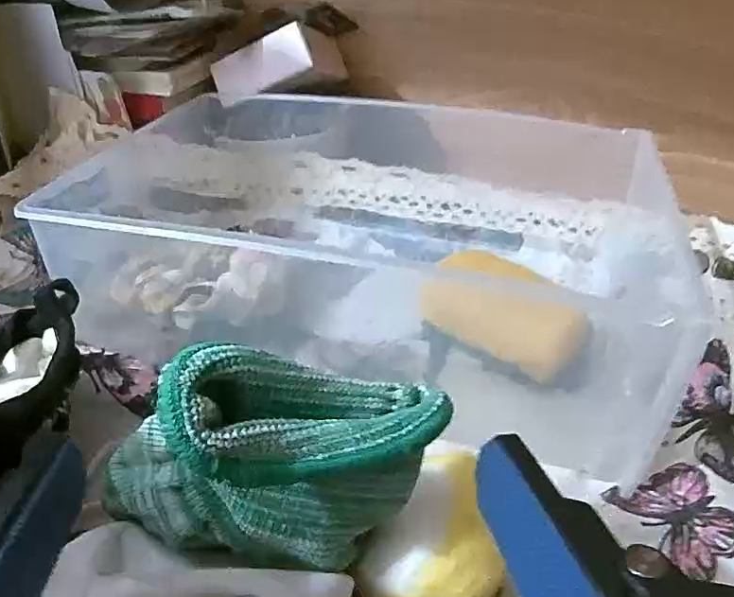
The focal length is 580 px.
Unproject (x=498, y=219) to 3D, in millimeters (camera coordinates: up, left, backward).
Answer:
(45, -76, -328)

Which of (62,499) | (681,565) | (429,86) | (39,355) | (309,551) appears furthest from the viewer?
(429,86)

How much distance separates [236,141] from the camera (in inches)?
13.73

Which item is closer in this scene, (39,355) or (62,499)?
(62,499)

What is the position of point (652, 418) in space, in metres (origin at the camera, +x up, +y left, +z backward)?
(-0.037, -0.090, -0.164)

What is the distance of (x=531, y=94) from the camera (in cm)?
38.1

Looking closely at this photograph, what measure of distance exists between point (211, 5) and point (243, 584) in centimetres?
38.8

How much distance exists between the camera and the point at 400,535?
0.129 m

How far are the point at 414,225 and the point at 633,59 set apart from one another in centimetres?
19.5

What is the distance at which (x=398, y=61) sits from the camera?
0.398 m

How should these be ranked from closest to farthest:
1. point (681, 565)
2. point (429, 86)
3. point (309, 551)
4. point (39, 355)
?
point (309, 551), point (681, 565), point (39, 355), point (429, 86)

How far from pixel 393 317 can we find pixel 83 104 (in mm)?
302

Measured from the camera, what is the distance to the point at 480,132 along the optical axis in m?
0.293

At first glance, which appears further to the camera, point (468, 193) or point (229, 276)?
point (468, 193)

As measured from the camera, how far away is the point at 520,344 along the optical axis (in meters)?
0.166

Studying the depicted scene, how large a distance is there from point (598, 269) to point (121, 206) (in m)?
0.250

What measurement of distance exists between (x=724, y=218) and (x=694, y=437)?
0.248 metres

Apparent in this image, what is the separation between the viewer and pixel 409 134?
0.310m

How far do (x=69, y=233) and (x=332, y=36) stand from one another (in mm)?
269

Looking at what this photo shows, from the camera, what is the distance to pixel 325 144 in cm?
33.7

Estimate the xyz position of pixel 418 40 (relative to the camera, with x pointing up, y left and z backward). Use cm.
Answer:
(18.1, -4.1, -38.5)

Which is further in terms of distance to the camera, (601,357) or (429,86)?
(429,86)

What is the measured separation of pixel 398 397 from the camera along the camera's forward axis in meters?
0.116
